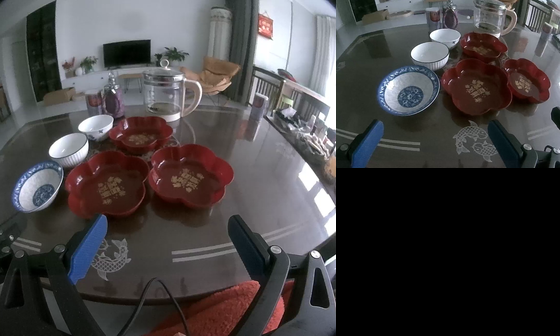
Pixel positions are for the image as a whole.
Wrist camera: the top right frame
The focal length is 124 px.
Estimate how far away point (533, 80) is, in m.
0.318
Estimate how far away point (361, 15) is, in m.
2.515
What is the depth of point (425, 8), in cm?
246.1
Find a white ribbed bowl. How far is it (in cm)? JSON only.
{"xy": [430, 55], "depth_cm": 38.9}
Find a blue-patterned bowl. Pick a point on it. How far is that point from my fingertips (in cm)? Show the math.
Where the fingertips would meet: pixel (434, 117), depth ≈ 13.1 cm
Blue-patterned bowl: pixel (408, 89), depth ≈ 33.1 cm
Ahead = object depth − fingertip depth = 33.1 − 13.1 = 20.0 cm
Right of the fingertips ≈ -7.0 cm
Down from the fingertips ≈ -2.1 cm
Total distance = √(ahead² + right² + down²) = √(20.0² + (-7.0)² + (-2.1)²) = 21.3 cm
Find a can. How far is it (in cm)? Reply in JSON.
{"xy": [433, 18], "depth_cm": 49.1}
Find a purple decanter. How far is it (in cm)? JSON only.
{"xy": [450, 16], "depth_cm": 47.8}
